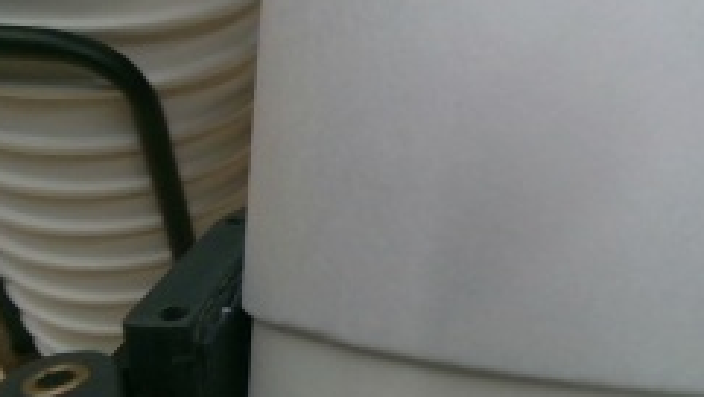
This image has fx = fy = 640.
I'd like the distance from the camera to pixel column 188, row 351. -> 71 millimeters.
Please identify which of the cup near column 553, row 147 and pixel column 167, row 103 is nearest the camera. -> The cup near column 553, row 147.
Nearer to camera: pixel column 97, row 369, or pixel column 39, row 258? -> Pixel column 97, row 369.
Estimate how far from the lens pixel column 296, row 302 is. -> 65 millimeters.
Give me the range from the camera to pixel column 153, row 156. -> 150 millimeters.
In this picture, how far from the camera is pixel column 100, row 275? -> 177 millimeters.
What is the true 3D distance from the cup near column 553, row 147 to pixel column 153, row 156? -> 116 millimeters.
